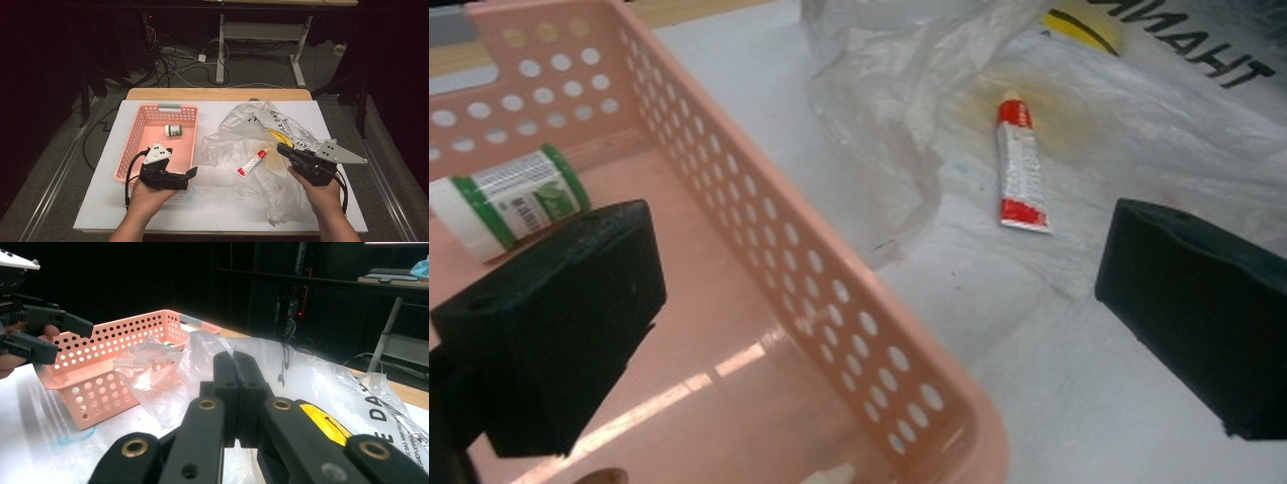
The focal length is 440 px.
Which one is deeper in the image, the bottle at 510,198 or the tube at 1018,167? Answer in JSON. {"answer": "tube"}
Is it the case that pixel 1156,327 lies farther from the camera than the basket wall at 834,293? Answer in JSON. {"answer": false}
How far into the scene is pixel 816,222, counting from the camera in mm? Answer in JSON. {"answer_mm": 149}
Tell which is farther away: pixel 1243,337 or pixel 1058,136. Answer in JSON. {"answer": "pixel 1058,136"}
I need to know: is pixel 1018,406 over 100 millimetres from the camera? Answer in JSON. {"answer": true}
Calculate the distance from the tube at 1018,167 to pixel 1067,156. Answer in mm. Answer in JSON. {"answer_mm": 57}
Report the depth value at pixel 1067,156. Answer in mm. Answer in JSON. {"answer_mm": 321}
